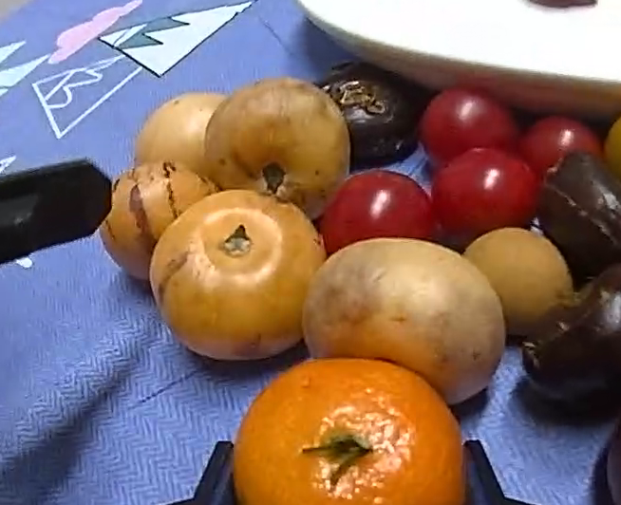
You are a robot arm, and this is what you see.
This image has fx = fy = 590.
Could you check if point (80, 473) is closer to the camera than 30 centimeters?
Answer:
Yes
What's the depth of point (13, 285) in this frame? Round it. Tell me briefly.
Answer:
About 20 centimeters.
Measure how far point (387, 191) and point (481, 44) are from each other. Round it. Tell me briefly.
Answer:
Close to 13 centimeters.
